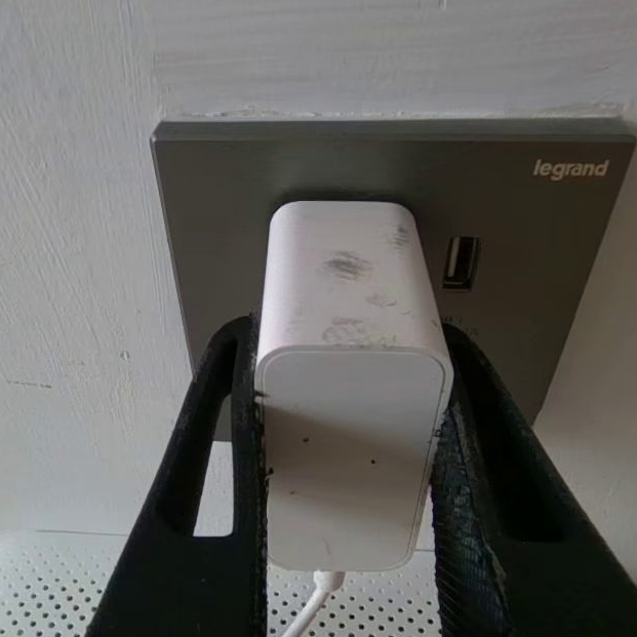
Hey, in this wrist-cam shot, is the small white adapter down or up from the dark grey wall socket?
down
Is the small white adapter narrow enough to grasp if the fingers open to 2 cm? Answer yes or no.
no
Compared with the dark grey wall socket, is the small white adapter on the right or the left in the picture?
left
